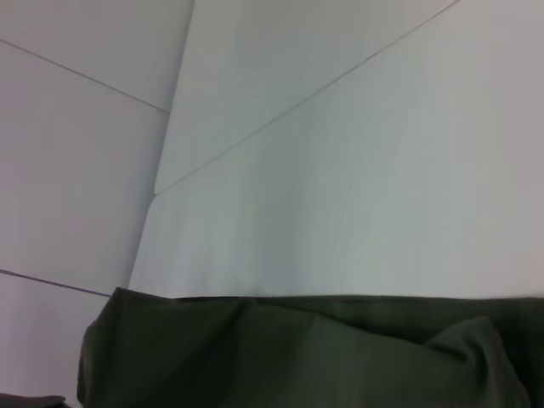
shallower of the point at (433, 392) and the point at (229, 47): point at (433, 392)
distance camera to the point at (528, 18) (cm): 36.3
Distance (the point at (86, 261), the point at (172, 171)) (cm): 23.1
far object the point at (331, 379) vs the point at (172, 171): point at (172, 171)
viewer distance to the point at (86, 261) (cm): 95.9
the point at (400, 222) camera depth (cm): 40.4
